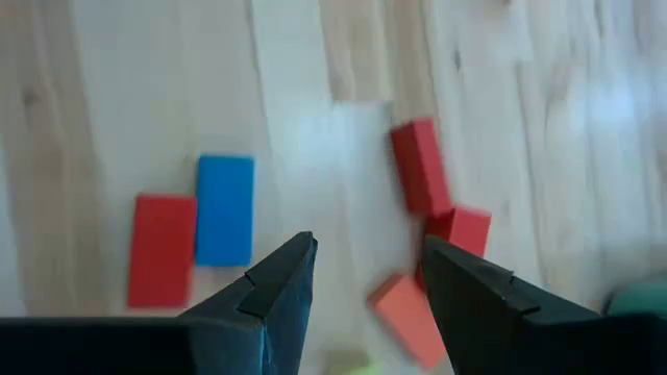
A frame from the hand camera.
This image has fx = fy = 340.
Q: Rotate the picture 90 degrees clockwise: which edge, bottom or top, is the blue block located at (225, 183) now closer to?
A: top
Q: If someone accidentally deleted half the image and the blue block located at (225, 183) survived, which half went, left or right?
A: right
